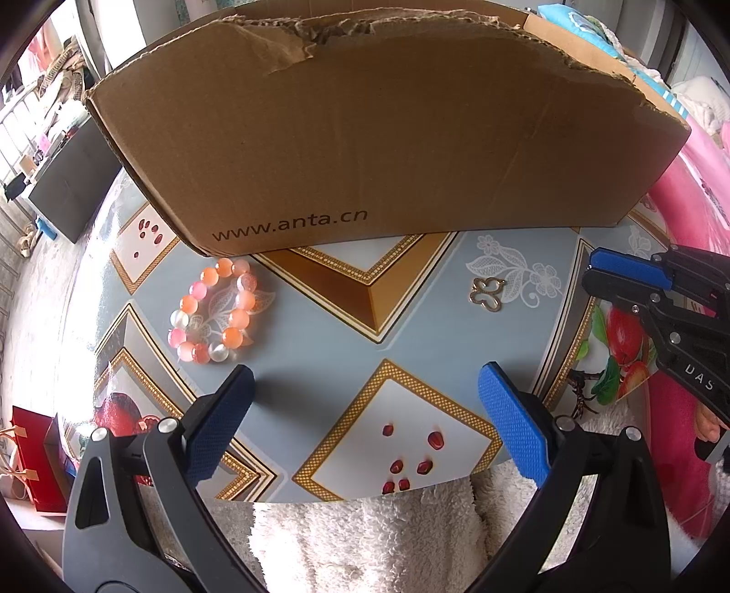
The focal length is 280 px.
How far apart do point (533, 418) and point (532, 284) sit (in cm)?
8.7

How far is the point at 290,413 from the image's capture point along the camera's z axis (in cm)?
10.7

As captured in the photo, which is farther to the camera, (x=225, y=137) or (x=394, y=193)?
(x=394, y=193)

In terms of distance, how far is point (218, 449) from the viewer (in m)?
0.07

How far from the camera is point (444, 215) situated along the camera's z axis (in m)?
0.13

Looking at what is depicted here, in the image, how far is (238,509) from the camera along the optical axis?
0.296 ft

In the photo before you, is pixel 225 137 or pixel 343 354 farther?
pixel 343 354

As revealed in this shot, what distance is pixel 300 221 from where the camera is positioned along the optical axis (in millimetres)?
122

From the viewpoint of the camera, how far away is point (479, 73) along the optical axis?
61 mm

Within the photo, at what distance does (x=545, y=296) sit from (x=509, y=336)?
1.39 inches

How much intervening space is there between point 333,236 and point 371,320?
0.05m

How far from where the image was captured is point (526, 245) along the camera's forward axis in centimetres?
14.4

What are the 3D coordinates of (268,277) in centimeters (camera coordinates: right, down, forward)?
(-5.0, -0.7, 13.5)

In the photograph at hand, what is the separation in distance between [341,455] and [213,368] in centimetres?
7.1

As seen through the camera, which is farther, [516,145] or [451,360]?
[451,360]

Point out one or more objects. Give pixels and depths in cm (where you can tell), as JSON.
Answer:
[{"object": "red gift bag", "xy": [37, 461]}, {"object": "gold butterfly pendant", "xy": [486, 292], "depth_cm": 13.1}, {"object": "round table", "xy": [320, 329], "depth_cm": 12.4}, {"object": "white fluffy towel", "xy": [365, 538]}, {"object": "torn open cardboard box", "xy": [365, 137], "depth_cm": 8.5}]

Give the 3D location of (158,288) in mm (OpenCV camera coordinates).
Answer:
(-123, -1, 132)

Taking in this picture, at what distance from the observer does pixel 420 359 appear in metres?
0.12
